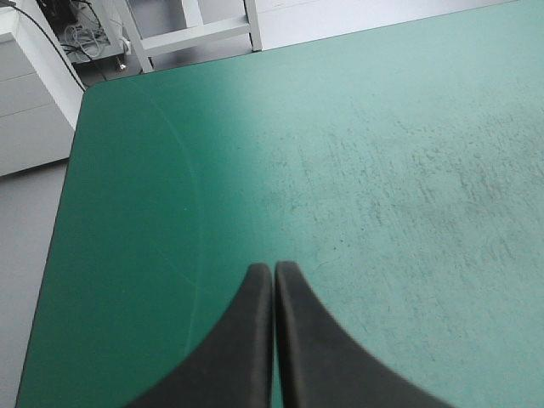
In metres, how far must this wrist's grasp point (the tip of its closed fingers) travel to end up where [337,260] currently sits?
0.387

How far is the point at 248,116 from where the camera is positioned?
2.213 ft

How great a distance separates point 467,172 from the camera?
21.65 inches

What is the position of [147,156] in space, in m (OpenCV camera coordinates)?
(-0.186, -0.040, 0.646)

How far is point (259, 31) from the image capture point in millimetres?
2047

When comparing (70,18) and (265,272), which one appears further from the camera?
(70,18)

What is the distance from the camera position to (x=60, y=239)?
566mm

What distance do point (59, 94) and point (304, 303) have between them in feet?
6.007

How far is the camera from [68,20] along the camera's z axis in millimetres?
2221

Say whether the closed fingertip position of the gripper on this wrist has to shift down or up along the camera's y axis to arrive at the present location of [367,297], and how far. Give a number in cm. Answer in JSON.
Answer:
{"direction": "down", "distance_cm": 9.4}

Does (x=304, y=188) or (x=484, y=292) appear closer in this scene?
(x=484, y=292)

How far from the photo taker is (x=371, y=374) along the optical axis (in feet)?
0.217

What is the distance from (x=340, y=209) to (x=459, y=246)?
0.142 metres

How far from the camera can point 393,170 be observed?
1.864 feet

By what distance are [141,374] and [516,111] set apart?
59.4cm

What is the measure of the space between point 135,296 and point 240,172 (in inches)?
8.48

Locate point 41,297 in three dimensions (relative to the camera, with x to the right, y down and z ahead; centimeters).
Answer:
(-27.5, 13.9, 51.3)

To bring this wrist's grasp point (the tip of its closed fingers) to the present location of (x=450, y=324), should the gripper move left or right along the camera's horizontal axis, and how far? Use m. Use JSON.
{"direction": "right", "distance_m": 0.184}

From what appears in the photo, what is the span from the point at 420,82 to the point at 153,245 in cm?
47.6

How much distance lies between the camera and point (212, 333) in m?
0.082

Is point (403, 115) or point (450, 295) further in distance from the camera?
point (403, 115)

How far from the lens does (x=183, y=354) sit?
17.67 inches

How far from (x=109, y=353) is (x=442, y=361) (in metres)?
0.345

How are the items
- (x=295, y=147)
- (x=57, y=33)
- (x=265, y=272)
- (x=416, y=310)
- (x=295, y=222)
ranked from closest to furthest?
(x=265, y=272)
(x=416, y=310)
(x=295, y=222)
(x=295, y=147)
(x=57, y=33)

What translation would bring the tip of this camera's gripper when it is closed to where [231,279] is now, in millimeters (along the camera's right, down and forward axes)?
(-46, 82, 376)

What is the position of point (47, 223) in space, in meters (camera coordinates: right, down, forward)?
(-0.875, 0.162, 1.675)

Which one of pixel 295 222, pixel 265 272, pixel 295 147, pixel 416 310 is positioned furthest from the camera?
pixel 295 147
